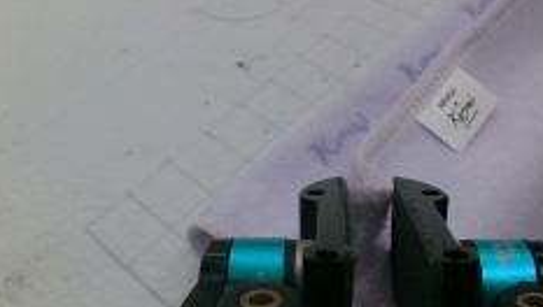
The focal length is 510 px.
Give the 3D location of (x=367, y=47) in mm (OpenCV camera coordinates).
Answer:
(45, -49, 237)

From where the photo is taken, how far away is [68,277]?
0.171 m

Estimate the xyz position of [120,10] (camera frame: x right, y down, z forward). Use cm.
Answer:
(-7.6, -7.2, 27.3)

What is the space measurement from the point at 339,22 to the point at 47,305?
177 mm

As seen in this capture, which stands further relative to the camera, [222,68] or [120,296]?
[222,68]

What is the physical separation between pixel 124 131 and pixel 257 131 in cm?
5.4

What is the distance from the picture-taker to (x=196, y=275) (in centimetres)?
16.7

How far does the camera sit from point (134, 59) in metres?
0.245

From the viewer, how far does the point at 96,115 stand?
22.2cm

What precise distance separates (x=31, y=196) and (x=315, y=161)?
107 mm

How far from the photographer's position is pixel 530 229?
0.526ft

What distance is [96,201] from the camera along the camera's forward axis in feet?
0.629

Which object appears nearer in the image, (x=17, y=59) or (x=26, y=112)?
(x=26, y=112)

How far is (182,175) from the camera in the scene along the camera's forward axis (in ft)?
0.643

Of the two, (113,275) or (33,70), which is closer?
(113,275)

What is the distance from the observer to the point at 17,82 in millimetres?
241

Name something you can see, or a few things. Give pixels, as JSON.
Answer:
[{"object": "small white tag", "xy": [455, 108]}]
